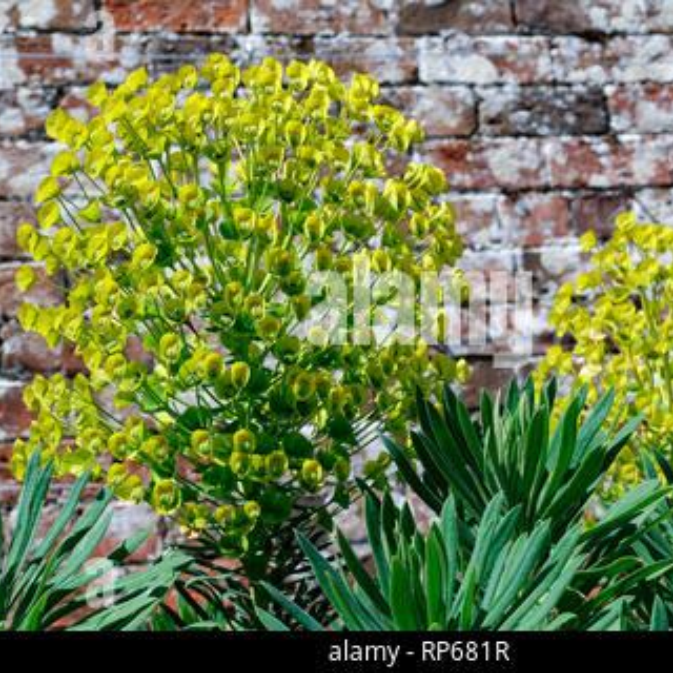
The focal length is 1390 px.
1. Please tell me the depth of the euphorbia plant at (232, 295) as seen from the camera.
4.1 ft.
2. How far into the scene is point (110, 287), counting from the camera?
The camera is 4.1 ft from point (110, 287).
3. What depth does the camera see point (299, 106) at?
The camera is 4.4 ft from point (299, 106).
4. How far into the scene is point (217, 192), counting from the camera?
Depth: 4.4 ft.
